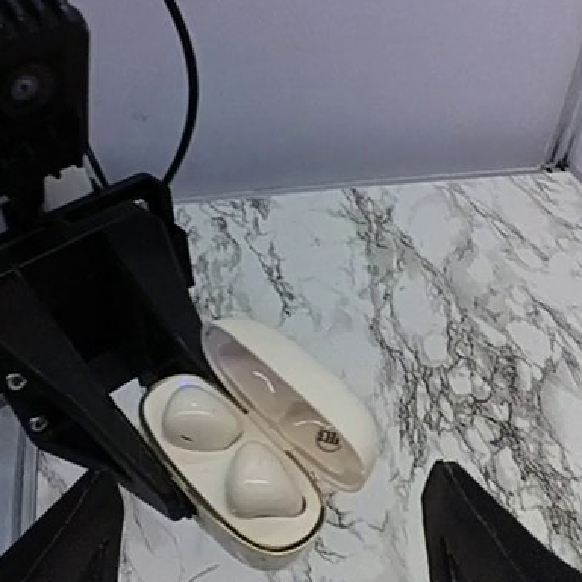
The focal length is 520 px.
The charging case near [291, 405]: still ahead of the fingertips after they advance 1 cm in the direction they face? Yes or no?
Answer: Yes
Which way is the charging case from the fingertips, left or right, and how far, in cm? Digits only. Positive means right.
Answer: 0.4
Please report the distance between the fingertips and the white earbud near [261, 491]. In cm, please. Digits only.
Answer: 0.5
